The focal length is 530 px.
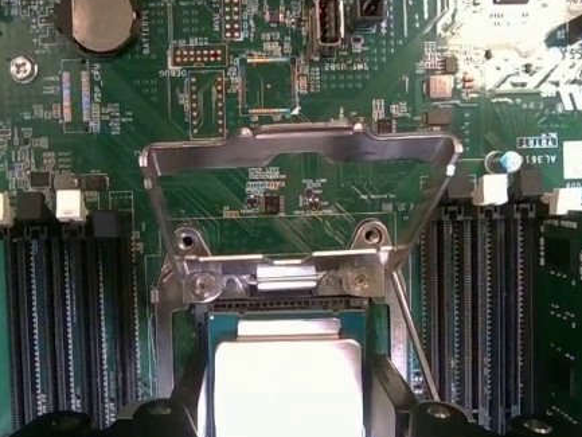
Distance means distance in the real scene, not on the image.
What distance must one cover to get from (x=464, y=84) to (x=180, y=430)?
12.9 centimetres

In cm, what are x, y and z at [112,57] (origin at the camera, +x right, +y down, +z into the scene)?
(-5.3, -4.8, 15.3)

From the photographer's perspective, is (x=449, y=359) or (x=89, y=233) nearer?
(x=89, y=233)

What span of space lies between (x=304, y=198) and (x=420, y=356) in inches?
2.21

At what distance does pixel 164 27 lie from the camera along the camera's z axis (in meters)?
0.154

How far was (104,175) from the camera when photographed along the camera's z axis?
155 mm

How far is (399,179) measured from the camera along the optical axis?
16.5 centimetres

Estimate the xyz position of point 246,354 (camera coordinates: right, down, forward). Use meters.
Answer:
(-0.012, 0.037, 0.145)

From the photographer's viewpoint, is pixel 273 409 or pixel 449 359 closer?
pixel 273 409

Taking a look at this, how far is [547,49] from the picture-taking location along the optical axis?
167mm

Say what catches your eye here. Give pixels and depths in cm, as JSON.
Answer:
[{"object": "socket", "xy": [202, 347], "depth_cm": 15.5}, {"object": "cpu", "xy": [286, 409], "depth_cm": 14.3}]

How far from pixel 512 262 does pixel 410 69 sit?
6.6cm

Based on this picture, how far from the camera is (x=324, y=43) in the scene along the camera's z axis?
0.147 m

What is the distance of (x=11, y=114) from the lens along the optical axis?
15.1 centimetres

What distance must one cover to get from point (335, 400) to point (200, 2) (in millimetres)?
120

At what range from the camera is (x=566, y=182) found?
17.1 centimetres

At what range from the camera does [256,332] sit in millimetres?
152
